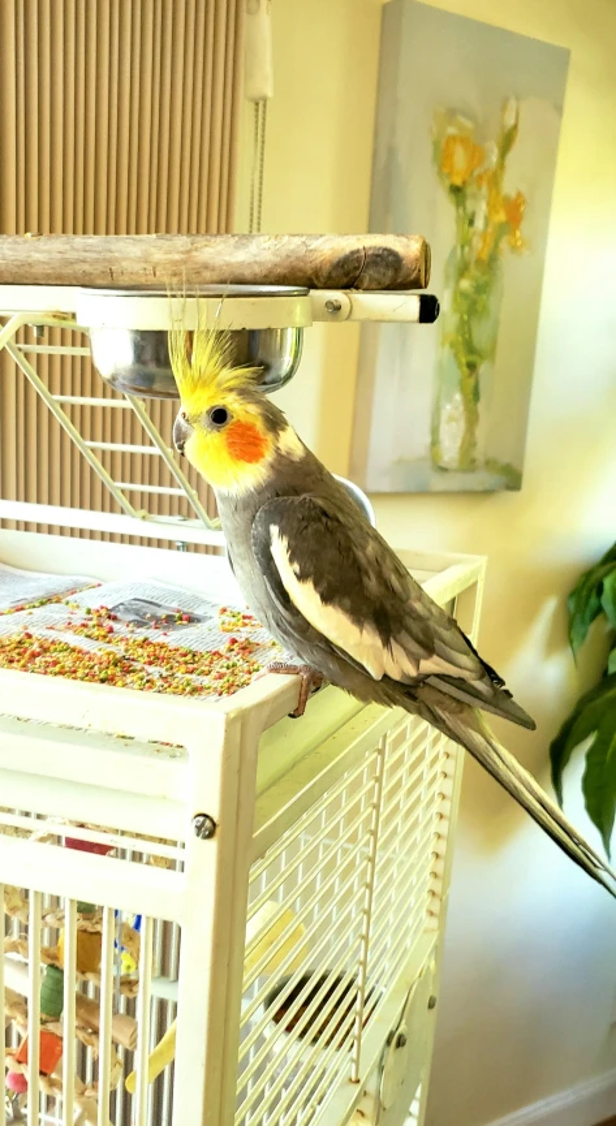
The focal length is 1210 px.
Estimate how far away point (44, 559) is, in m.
0.915
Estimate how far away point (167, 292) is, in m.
0.630
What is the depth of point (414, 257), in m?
0.596
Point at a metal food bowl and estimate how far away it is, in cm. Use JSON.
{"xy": [151, 348], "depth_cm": 65.6}
